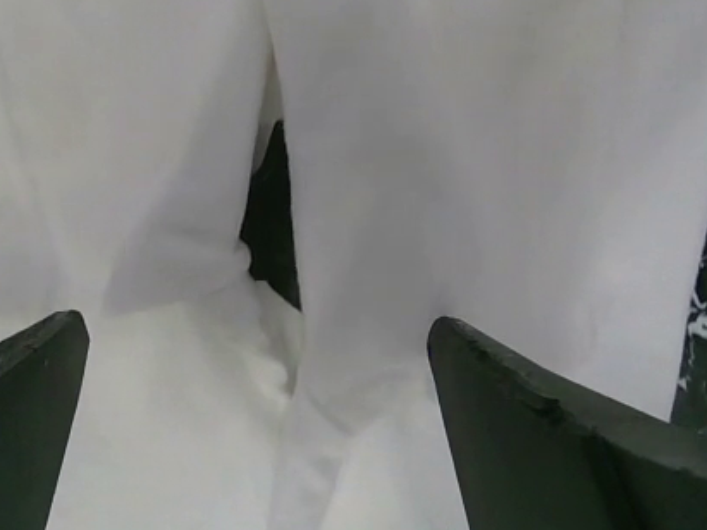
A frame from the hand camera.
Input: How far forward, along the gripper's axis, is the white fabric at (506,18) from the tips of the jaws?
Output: Around 2.6 in.
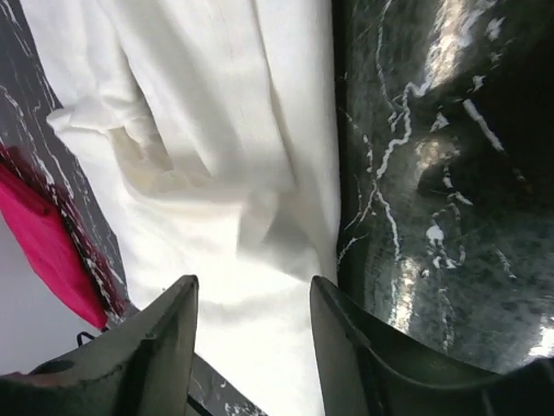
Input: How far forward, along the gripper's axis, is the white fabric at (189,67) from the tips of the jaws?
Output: Around 3.2 in.
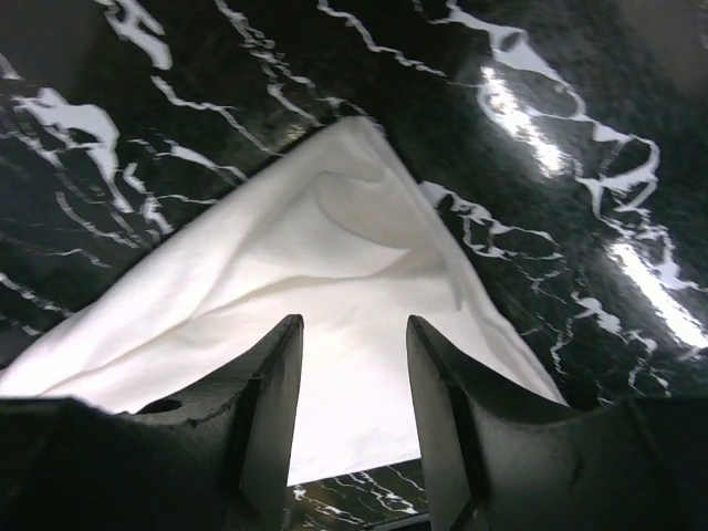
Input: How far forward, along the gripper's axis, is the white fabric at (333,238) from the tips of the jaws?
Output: Around 1.6 in.
